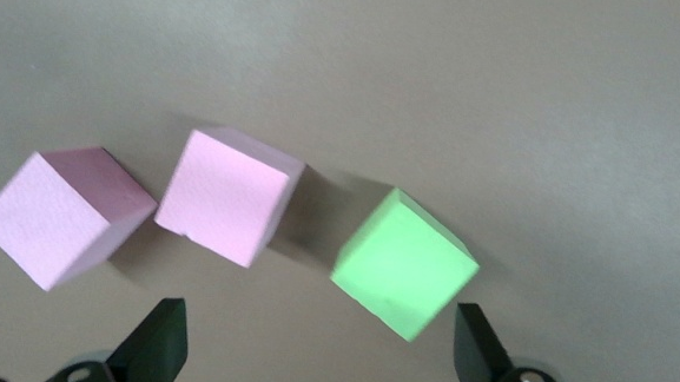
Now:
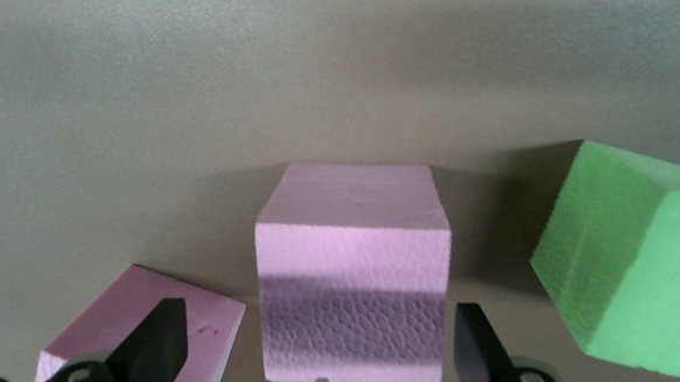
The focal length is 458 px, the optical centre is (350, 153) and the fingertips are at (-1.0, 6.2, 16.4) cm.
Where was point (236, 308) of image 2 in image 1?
[149, 200]
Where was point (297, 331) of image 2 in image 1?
[189, 193]
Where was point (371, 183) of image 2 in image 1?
[267, 151]
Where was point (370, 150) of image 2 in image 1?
[276, 140]
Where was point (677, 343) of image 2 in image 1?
[378, 293]
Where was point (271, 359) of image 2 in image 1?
[167, 205]
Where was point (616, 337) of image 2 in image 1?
[350, 276]
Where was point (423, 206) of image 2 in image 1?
[285, 167]
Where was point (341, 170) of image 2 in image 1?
[255, 141]
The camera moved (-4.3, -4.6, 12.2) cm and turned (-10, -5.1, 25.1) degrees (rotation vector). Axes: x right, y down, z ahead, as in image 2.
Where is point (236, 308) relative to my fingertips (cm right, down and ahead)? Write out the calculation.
In image 1: (149, 200)
Lens distortion: small
Corrected for the turn = (149, 200) rotated by (10, 5.1, -25.1) degrees = (218, 190)
Parallax in y = 190 - 308 = -118 px
Pixels from centre = 190 - 153 = 37 px
Depth = (focal length * move down - pixels from centre * move ahead) / parallax = (458 * (-4.6) - 37 * 12.2) / (-118) = (-2106.8 - 451.4) / (-118) = -2558.2 / (-118) = 21.7 cm
Right of the camera = (x - centre x) * depth / focal length = (236 - 350) * 21.7 / 458 = -5.4 cm
Down from the camera = (y - centre y) * depth / focal length = (308 - 153) * 21.7 / 458 = 7.3 cm
Offset = (right, down, depth) - fingertips = (-5.4, 7.3, 21.7) - (-1.0, 6.2, 16.4) = (-4.4, 1.1, 5.3) cm
Between the fingers? no
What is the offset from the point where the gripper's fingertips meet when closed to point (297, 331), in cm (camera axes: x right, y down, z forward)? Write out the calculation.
In image 1: (189, 193)
Lens distortion: small
Corrected for the turn = (189, 193) rotated by (10, 5.1, -25.1) degrees = (248, 169)
Parallax in y = 169 - 331 = -162 px
Pixels from centre = 169 - 153 = 16 px
Depth = (focal length * move down - pixels from centre * move ahead) / parallax = (458 * (-4.6) - 16 * 12.2) / (-162) = (-2106.8 - 195.2) / (-162) = -2302 / (-162) = 14.2 cm
Right of the camera = (x - centre x) * depth / focal length = (297 - 350) * 14.2 / 458 = -1.6 cm
Down from the camera = (y - centre y) * depth / focal length = (331 - 153) * 14.2 / 458 = 5.5 cm
Offset = (right, down, depth) - fingertips = (-1.6, 5.5, 14.2) - (-1.0, 6.2, 16.4) = (-0.6, -0.7, -2.2) cm
Between the fingers? yes
